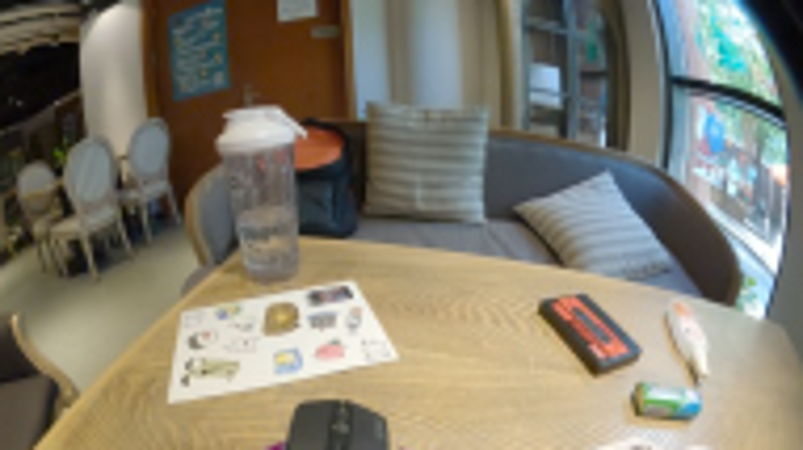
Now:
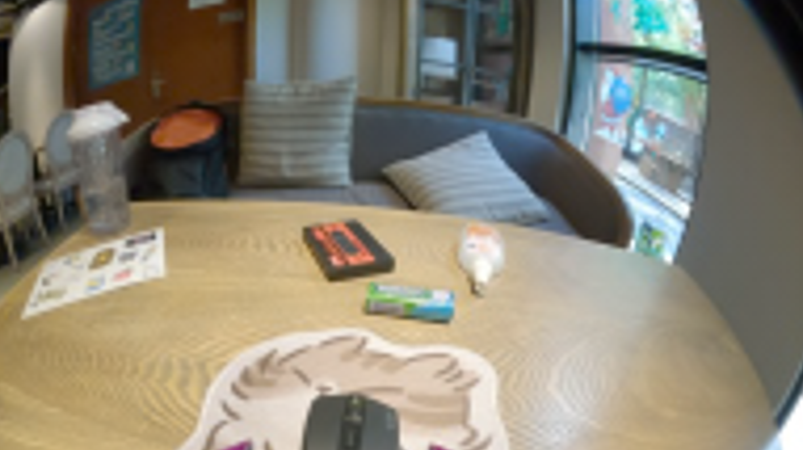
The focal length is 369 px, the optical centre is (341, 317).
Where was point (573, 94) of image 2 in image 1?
[671, 130]
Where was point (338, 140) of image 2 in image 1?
[472, 174]
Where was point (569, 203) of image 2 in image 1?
[686, 251]
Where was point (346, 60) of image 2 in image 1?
[452, 84]
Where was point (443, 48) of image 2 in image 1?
[548, 76]
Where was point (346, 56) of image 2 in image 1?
[450, 80]
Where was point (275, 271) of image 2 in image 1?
[534, 360]
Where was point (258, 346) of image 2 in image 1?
out of view
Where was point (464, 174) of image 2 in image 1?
[599, 218]
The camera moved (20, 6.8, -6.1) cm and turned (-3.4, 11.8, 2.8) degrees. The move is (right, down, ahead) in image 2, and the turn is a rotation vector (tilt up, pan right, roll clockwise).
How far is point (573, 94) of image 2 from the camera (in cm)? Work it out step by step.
Match in image 1: (671, 130)
Lens distortion: too large to triangulate
Depth by eye ≈ 146.9 cm
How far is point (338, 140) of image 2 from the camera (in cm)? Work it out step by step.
Match in image 1: (472, 174)
Lens distortion: too large to triangulate
Depth by eye ≈ 126.2 cm
